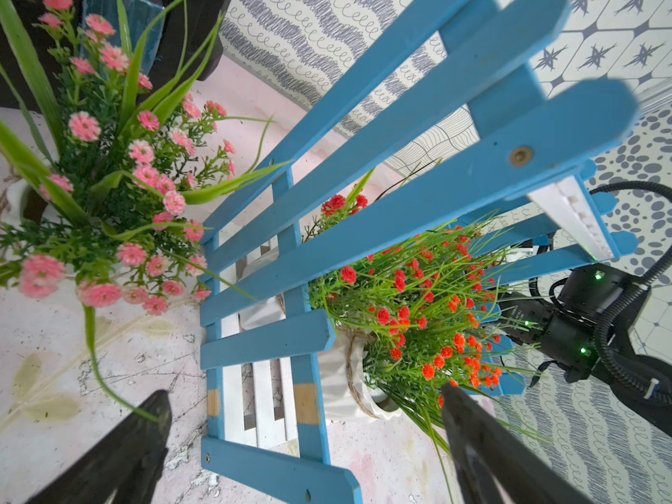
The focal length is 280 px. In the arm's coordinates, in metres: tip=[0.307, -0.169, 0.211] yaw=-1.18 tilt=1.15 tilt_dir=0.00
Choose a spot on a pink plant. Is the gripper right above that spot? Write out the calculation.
Pink plant: pixel (84, 127)
Where the gripper would land: (150, 416)
Gap right in the image ≈ -0.092 m
Gap up in the image ≈ 0.100 m
Image right, in the arm's axes = (cos(yaw), sin(yaw)) = (cos(-1.18), sin(-1.18)) = (0.381, -0.925)
Image up, in the arm's axes = (-sin(yaw), cos(yaw)) = (0.925, 0.381)
Move = gap right × image right + gap up × image up = -0.092 × (0.381, -0.925) + 0.100 × (0.925, 0.381) = (0.057, 0.123) m
Goal = tip + move = (0.307, -0.169) + (0.057, 0.123) = (0.364, -0.046) m
Length of the move = √(0.057² + 0.123²) = 0.136 m
Lined up (within 0.02 m)? 0.136 ≥ 0.02, so no
